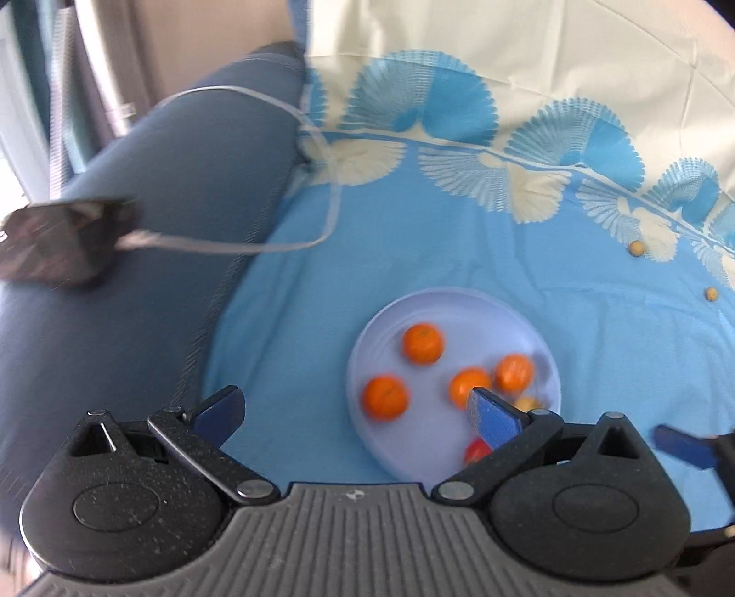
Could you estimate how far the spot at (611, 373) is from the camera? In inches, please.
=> ~11.8 inches
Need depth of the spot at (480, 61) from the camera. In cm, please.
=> ~40.2 centimeters
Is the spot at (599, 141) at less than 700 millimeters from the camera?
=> yes
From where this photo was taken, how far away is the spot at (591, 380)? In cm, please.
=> ~29.5 centimeters
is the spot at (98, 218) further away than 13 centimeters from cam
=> yes
